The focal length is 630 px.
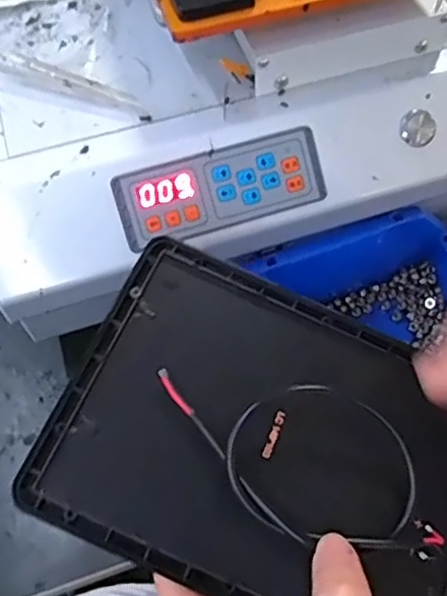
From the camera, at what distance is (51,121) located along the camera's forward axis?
0.355m

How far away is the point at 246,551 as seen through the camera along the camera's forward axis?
229mm

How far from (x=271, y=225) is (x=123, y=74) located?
12.6 centimetres

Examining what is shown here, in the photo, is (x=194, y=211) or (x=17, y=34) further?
(x=17, y=34)

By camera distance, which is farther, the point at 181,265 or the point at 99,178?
the point at 99,178

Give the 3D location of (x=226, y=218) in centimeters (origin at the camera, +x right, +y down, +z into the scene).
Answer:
(0.2, -4.5, 35.5)

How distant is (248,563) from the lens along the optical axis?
0.227m

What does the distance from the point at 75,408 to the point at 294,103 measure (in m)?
0.211

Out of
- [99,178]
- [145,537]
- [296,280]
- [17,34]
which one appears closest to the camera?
[145,537]

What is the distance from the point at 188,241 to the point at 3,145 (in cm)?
11.3

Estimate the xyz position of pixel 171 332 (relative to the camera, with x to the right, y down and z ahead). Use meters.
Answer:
(-0.021, 0.013, 0.258)

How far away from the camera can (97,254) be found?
34.8cm

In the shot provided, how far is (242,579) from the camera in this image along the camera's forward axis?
0.736 ft

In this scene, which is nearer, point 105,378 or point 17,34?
point 105,378

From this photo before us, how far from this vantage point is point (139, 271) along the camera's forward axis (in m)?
0.263

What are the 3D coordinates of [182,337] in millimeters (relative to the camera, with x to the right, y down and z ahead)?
(-16, 15, 258)

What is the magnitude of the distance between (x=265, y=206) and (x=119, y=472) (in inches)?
7.05

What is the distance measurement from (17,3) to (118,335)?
268 mm

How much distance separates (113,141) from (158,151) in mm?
26

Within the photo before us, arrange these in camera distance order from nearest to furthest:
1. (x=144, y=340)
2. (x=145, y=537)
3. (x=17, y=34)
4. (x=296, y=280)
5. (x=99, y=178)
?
1. (x=145, y=537)
2. (x=144, y=340)
3. (x=99, y=178)
4. (x=17, y=34)
5. (x=296, y=280)

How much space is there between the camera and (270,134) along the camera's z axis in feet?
1.151

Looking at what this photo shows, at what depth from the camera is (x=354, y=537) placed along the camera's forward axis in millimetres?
232

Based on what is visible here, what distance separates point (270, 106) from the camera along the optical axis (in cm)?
35.4
